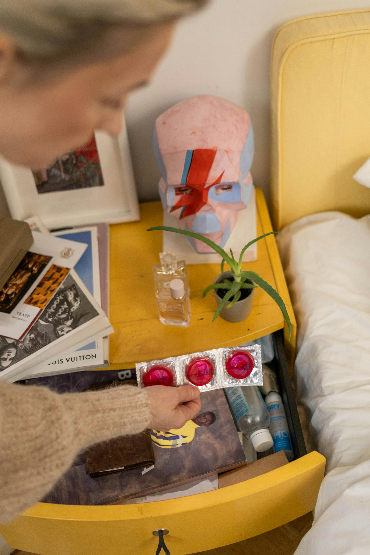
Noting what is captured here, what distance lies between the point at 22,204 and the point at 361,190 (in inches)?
33.9

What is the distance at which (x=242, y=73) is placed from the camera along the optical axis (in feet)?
2.89

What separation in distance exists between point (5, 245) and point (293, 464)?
2.34ft

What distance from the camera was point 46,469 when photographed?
1.66 ft

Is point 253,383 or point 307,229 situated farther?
point 307,229

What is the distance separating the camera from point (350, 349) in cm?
82

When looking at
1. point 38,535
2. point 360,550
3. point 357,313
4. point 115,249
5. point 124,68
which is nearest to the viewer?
point 124,68

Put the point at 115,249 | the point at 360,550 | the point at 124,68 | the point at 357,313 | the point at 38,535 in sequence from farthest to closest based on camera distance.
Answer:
the point at 115,249
the point at 357,313
the point at 38,535
the point at 360,550
the point at 124,68

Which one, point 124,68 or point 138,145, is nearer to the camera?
point 124,68

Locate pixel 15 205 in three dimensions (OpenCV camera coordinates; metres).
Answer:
(-0.42, -0.18, 0.98)

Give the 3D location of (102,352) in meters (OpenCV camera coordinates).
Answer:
(-0.17, 0.15, 0.80)

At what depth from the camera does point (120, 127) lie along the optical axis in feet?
0.99

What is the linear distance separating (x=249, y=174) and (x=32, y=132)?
654mm

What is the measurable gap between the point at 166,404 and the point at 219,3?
75 centimetres

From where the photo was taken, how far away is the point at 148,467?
2.65 ft

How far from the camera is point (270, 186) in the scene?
1068 mm

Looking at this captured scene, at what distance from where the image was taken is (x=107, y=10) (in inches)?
9.3

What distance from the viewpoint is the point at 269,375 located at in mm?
916

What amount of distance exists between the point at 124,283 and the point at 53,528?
0.50 m

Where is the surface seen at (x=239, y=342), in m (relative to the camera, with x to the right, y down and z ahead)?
(0.11, 0.13, 0.82)

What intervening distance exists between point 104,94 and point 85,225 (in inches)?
31.3

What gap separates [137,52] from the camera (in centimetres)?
26

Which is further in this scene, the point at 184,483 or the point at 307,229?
the point at 307,229
